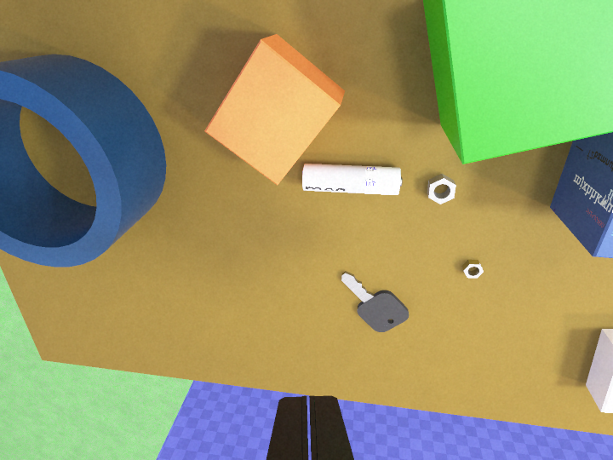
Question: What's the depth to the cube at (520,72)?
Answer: Approx. 0.131m

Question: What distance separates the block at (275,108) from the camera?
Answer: Approx. 0.172m

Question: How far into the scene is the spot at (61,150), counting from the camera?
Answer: Approx. 0.235m

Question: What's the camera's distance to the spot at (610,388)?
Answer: Approx. 0.236m

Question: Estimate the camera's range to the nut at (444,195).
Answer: Approx. 0.211m

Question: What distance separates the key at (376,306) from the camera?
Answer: Approx. 0.254m

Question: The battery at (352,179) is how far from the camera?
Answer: Approx. 0.203m

